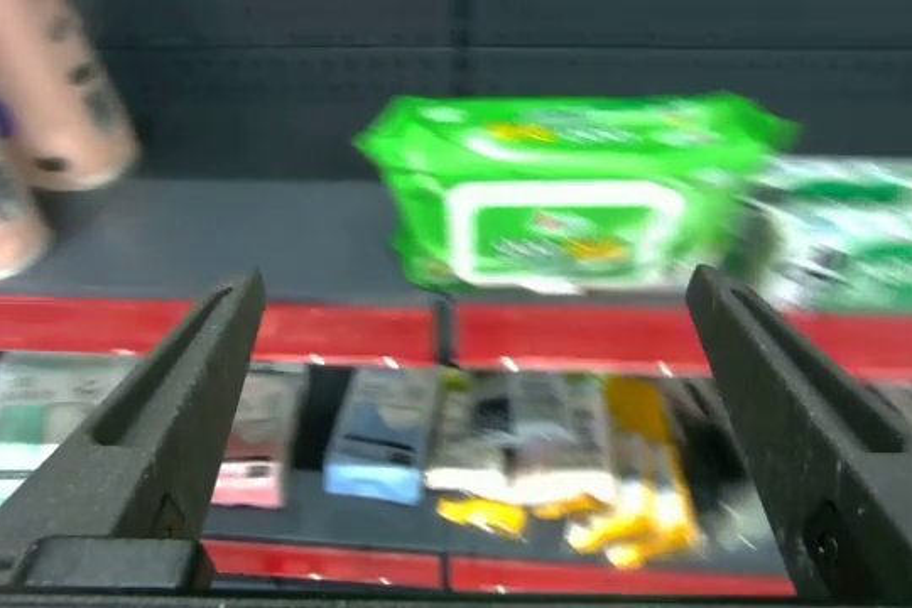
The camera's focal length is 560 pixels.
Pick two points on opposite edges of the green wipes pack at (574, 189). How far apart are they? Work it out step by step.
Actual size ≈ 10.9 cm
Edge pixels: (574, 99), (575, 292)
Apparent size = sqrt((575 - 574)^2 + (292 - 99)^2) = 193 px
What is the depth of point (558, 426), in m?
0.64
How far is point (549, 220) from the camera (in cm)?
29.3
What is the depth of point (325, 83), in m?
0.55
